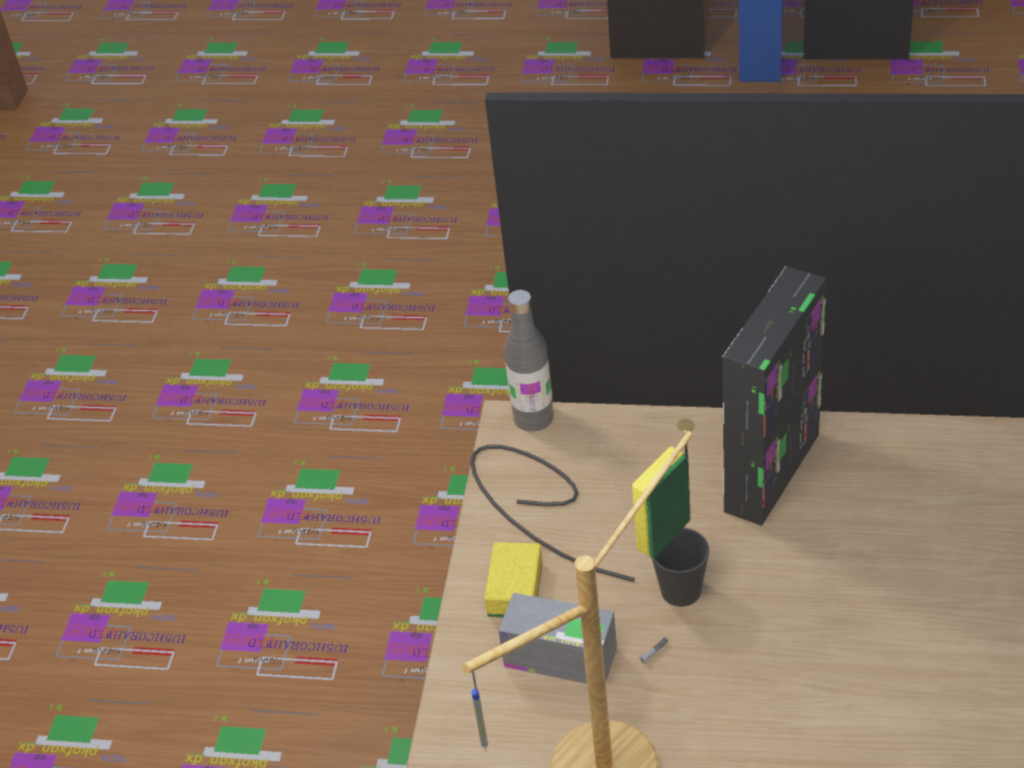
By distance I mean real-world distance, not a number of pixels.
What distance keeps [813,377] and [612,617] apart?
1.458 feet

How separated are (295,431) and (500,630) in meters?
1.483

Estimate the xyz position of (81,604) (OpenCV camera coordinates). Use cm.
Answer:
(-81.6, 41.8, 322.0)

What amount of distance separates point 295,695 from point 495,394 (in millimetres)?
813

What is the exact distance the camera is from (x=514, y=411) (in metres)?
2.437

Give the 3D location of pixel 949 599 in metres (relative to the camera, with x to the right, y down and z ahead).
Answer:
(0.557, 0.275, 2.164)

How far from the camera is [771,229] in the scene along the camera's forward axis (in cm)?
258.3

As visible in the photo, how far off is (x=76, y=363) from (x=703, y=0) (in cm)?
177.0

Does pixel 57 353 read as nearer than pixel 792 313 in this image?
No

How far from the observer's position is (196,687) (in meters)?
3.055

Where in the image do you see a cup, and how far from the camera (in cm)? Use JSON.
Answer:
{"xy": [682, 568], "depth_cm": 222.0}

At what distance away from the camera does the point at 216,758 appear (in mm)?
2942

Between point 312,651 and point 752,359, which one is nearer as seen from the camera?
point 752,359

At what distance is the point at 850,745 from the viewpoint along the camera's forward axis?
79.66 inches

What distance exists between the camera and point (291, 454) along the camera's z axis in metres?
3.456

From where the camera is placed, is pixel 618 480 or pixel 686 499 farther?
pixel 618 480

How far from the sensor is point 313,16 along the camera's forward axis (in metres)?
4.658

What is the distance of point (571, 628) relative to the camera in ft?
6.860
